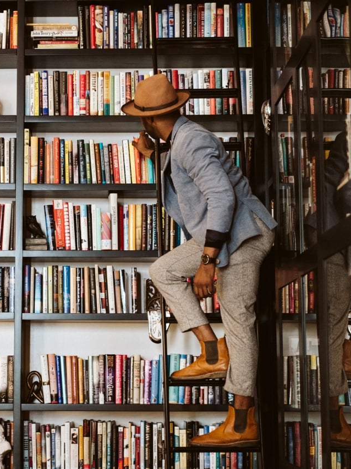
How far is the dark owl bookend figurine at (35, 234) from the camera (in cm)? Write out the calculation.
Endpoints: (34, 215), (34, 250)
Physical span: about 17.1 cm
Span in pixels = 250 - 215 = 35 px
Focal length: about 740 px
Depth = focal length * physical span / span in pixels = 740 * 17.1 / 35 = 361.5 cm
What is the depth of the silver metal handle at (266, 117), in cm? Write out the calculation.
Endpoints: (266, 100), (268, 135)
Physical span: about 15.9 cm
Span in pixels = sqrt((268 - 266)^2 + (135 - 100)^2) = 35 px
Depth = focal length * physical span / span in pixels = 740 * 15.9 / 35 = 336.2 cm
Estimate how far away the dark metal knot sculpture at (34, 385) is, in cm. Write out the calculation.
Endpoints: (34, 370), (34, 402)
Physical span: about 15.6 cm
Span in pixels = 402 - 370 = 32 px
Depth = focal length * physical span / span in pixels = 740 * 15.6 / 32 = 360.8 cm
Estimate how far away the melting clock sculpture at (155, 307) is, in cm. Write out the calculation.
Endpoints: (150, 279), (155, 343)
Physical span: about 30.7 cm
Span in pixels = sqrt((155 - 150)^2 + (343 - 279)^2) = 64 px
Depth = focal length * physical span / span in pixels = 740 * 30.7 / 64 = 355.0 cm
